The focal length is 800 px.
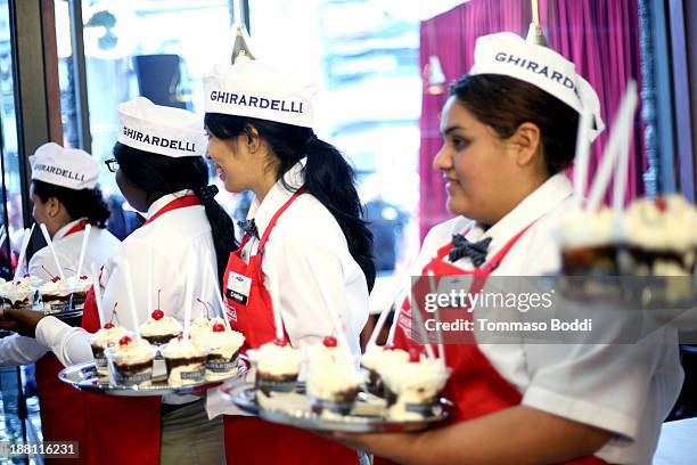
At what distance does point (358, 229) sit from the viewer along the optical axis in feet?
7.56

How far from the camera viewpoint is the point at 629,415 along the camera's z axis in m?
1.26

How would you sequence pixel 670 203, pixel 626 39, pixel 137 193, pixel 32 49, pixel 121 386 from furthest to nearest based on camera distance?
pixel 626 39 → pixel 32 49 → pixel 137 193 → pixel 121 386 → pixel 670 203

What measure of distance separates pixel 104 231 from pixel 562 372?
2.60 meters

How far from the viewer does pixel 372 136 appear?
644 cm

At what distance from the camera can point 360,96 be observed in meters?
6.58

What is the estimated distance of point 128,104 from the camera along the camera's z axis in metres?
2.70

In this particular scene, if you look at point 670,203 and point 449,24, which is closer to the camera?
point 670,203

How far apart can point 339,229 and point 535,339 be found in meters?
0.93

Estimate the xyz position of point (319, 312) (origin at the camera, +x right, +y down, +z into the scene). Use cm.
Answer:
(-7, 20, 204)

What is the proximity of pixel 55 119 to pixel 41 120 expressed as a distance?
0.07m

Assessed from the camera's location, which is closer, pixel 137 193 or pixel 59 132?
pixel 137 193

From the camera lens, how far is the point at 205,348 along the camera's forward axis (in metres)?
1.99

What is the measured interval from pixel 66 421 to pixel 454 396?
213 centimetres

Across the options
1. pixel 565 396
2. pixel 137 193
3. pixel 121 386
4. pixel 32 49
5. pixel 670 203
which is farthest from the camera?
pixel 32 49

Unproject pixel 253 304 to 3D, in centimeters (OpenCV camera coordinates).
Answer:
(-25, 19, 214)

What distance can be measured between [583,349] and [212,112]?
1366 millimetres

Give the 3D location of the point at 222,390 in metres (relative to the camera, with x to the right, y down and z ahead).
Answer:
(-0.26, 0.33, 1.66)

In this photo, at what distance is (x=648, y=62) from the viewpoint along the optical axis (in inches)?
187

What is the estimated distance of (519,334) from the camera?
1399 millimetres

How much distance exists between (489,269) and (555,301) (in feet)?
0.56

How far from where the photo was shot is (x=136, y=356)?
1.96 m

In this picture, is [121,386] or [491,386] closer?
[491,386]
